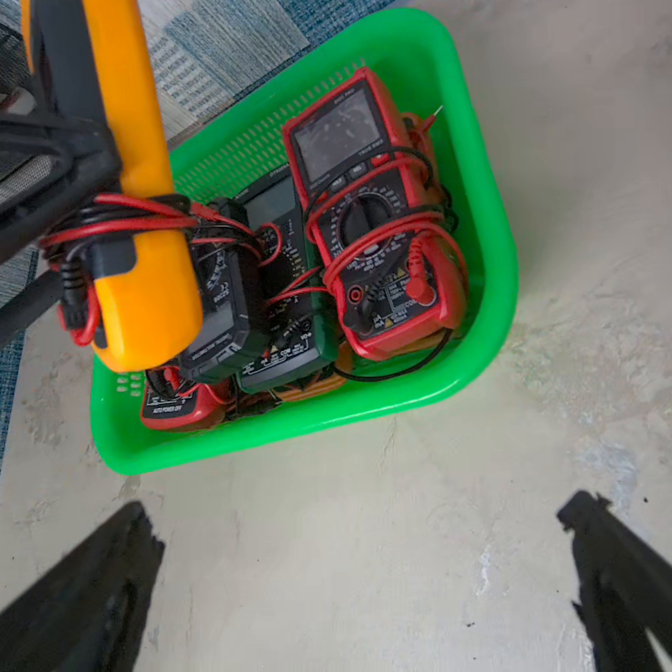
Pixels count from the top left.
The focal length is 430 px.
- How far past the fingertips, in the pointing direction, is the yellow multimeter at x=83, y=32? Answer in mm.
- 109 mm
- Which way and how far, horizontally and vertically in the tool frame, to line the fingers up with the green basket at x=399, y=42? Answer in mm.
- Right 26 mm / up 94 mm
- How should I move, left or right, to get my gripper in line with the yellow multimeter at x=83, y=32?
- Left
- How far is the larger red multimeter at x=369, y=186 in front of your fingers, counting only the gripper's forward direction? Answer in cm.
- 20.7 cm
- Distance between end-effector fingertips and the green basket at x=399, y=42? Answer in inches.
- 12.2 in
